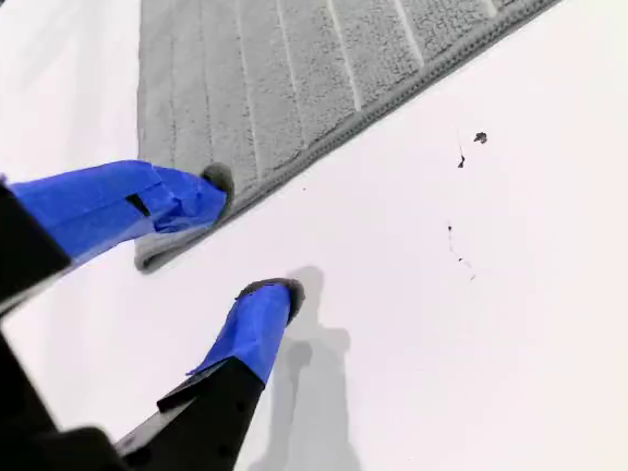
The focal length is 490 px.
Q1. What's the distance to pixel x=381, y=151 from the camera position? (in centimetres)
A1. Pixel x=381, y=151 sits about 16.0 centimetres away.

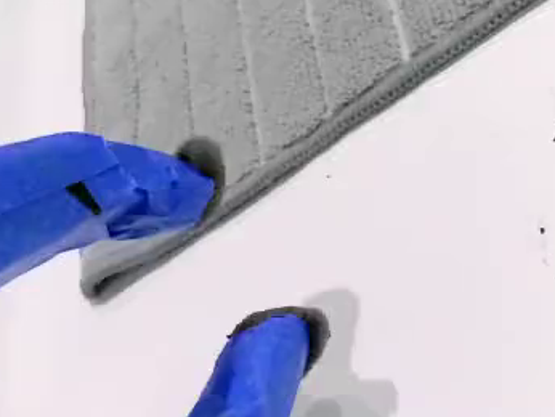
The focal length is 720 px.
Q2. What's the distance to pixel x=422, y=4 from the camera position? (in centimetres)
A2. Pixel x=422, y=4 sits about 17.4 centimetres away.

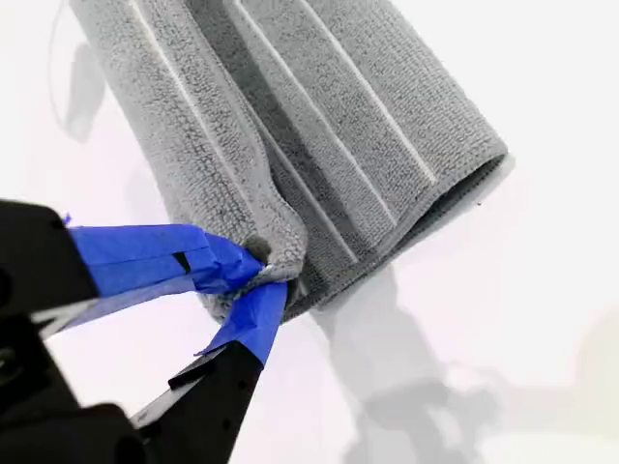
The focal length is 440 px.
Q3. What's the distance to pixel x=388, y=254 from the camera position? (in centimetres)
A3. Pixel x=388, y=254 sits about 18.1 centimetres away.

